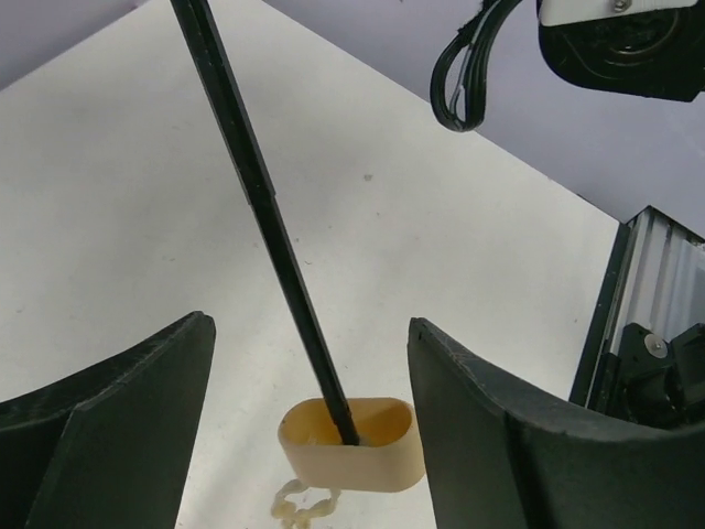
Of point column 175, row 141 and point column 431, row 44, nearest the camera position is point column 175, row 141.
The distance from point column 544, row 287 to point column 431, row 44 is 372 millimetres.
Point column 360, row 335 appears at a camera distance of 487 millimetres.
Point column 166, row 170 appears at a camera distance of 516 millimetres.
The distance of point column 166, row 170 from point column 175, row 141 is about 43 millimetres.
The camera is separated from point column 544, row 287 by 588 millimetres.
